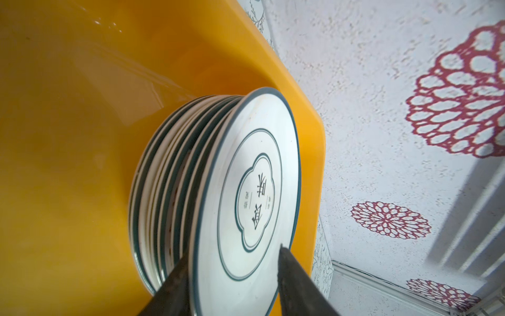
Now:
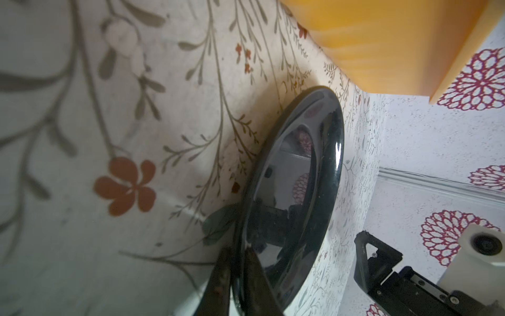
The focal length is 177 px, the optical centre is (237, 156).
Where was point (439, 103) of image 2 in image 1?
[362, 225]
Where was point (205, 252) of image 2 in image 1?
out of view
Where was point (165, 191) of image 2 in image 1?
out of view
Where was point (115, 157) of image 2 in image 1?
out of view
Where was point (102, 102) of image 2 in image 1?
out of view
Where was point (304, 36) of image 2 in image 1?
out of view
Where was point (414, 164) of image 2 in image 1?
[362, 264]
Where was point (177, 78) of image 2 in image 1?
out of view
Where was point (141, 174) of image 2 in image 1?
out of view
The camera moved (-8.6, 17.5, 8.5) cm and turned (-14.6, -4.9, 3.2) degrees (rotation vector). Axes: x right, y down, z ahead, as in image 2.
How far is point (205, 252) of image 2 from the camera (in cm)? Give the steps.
Same point in image 1: out of view, so can't triangulate
Estimated depth ≈ 8.6 cm
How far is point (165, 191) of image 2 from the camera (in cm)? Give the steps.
Same point in image 1: out of view, so can't triangulate
Estimated depth ≈ 6.5 cm
